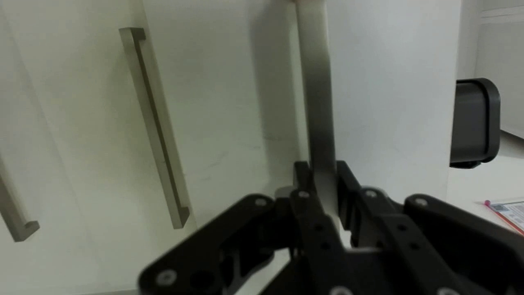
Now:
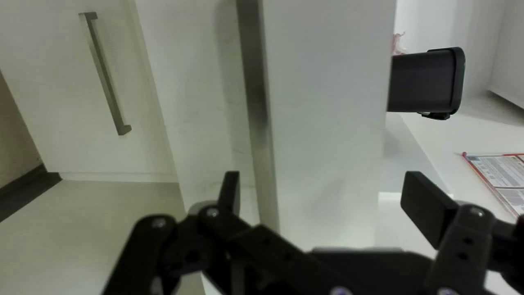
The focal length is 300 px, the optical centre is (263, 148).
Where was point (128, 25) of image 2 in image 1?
[18, 75]
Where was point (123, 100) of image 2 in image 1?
[21, 186]
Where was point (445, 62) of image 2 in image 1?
[475, 100]
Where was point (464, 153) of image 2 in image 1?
[487, 201]
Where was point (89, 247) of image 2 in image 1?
out of view
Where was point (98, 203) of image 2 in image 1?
out of view
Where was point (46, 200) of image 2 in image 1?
out of view
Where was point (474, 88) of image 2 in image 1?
hidden
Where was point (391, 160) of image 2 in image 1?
hidden
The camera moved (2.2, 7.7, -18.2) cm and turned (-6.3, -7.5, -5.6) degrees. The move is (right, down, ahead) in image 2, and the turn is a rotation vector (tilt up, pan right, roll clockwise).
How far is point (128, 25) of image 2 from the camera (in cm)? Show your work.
In image 1: (18, 75)
Lens distortion: small
Without the rotation = (18, 75) rotated by (6.3, 7.5, 5.6) degrees = (79, 27)
Shift in x = 79 - 128 = -49 px
Pixels from centre = 79 - 263 = -184 px
Depth = (focal length * move right - pixels from centre * move ahead) / shift = (300 * 2.2 - (-184) * (-18.2)) / (-49) = (660 - 3348.8) / (-49) = -2688.8 / (-49) = 54.9 cm
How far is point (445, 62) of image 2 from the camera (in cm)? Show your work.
In image 1: (475, 100)
Lens distortion: small
Without the rotation = (475, 100) rotated by (6.3, 7.5, 5.6) degrees = (552, 84)
Shift in x = 552 - 445 = 107 px
Pixels from centre = 552 - 263 = 289 px
Depth = (focal length * move right - pixels from centre * move ahead) / shift = (300 * 2.2 - 289 * (-18.2)) / 107 = (660 - (-5259.8)) / 107 = 5919.8 / 107 = 55.3 cm
